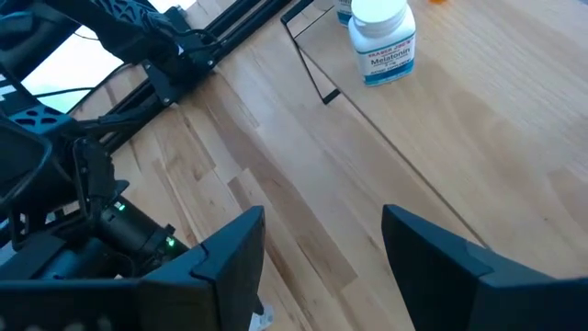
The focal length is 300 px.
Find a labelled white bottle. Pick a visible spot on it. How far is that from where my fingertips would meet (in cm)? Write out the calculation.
Where the fingertips would meet: pixel (328, 216), depth ≈ 10.9 cm
Labelled white bottle: pixel (381, 41), depth ≈ 23.2 cm
Forward = object depth - fingertip depth = 23.2 - 10.9 = 12.3 cm
Right of the fingertips ≈ 5.4 cm
Down from the fingertips ≈ -11.5 cm
Straight-line distance = √(forward² + right² + down²) = √(12.3² + 5.4² + (-11.5)²) = 17.7 cm
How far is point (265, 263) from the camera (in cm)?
42.7
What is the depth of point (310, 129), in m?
0.469
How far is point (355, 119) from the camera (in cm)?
45.1
